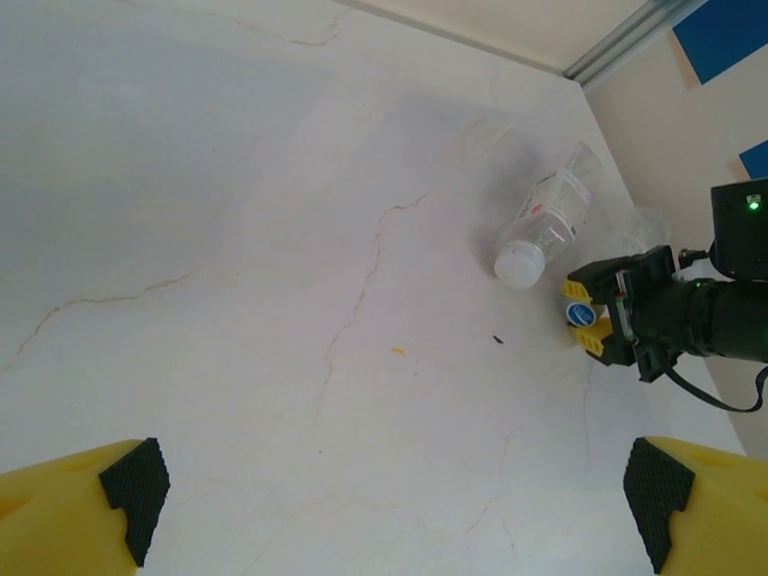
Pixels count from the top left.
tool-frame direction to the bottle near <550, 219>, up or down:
down
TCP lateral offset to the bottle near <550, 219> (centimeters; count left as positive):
-14
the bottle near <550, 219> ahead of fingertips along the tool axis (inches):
13
